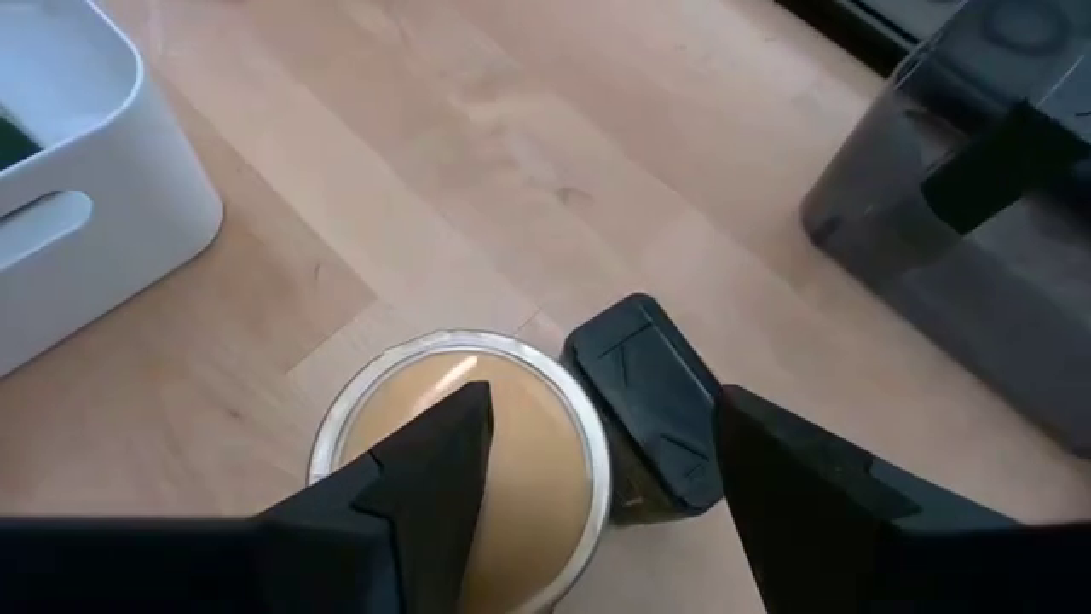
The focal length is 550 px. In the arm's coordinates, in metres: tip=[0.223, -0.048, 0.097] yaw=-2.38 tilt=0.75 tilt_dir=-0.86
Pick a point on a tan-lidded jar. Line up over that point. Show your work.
Tan-lidded jar: at (537, 466)
Where the gripper would land: (600, 404)
Gap right in the picture ≈ -0.012 m
Gap up in the picture ≈ -0.013 m
Picture right, in the arm's axes = (cos(yaw), sin(yaw)) = (cos(-2.38), sin(-2.38)) = (-0.724, -0.690)
Picture up, in the arm's axes = (-sin(yaw), cos(yaw)) = (0.690, -0.724)
Move = gap right * picture right + gap up * picture up = -0.012 * (-0.724, -0.690) + (-0.013) * (0.690, -0.724) = (0.000, 0.018) m
Goal = tip + move = (0.223, -0.048) + (0.000, 0.018) = (0.223, -0.030) m
Distance to move = sqrt(0.000^2 + 0.018^2) = 0.018 m
Lined up already (within 0.02 m)? 0.018 < 0.02, so yes
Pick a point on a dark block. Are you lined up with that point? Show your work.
Dark block: at (648, 401)
Where the gripper would land: (600, 404)
Gap right in the picture ≈ 0.018 m
Gap up in the picture ≈ 0.009 m
Picture right, in the arm's axes = (cos(yaw), sin(yaw)) = (cos(-2.38), sin(-2.38)) = (-0.724, -0.690)
Picture up, in the arm's axes = (-sin(yaw), cos(yaw)) = (0.690, -0.724)
Move = gap right * picture right + gap up * picture up = 0.018 * (-0.724, -0.690) + 0.009 * (0.690, -0.724) = (-0.007, -0.019) m
Goal = tip + move = (0.223, -0.048) + (-0.007, -0.019) = (0.216, -0.067) m
Distance to move = sqrt((-0.007)^2 + (-0.019)^2) = 0.02025 m
Lined up (within 0.02 m)? 0.02025 >= 0.02, so no
